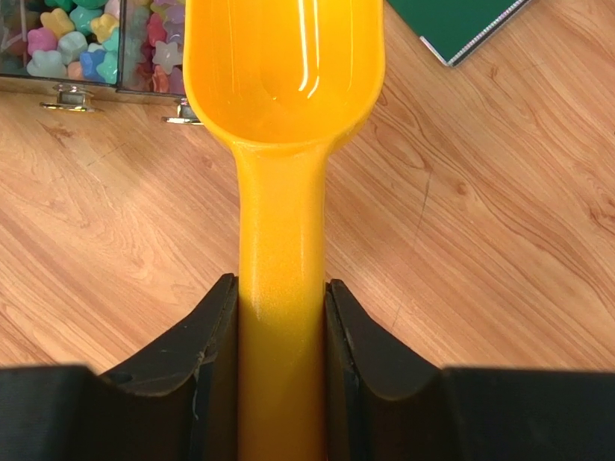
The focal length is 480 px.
Report the depth value at the table at [433, 233].
0.353 meters

Report the depth value at pixel [322, 334].
0.120 meters

Report the depth value at pixel [195, 273].
0.355 meters

Report the depth value at pixel [27, 14].
0.320 meters

Report the depth value at pixel [2, 115].
0.343 meters

Report the depth value at pixel [71, 149].
0.346 meters

Calculate the distance from pixel [2, 115] to the table at [433, 233].
0.327 meters

how far is pixel [27, 14] from pixel [195, 273] in real life
0.214 meters

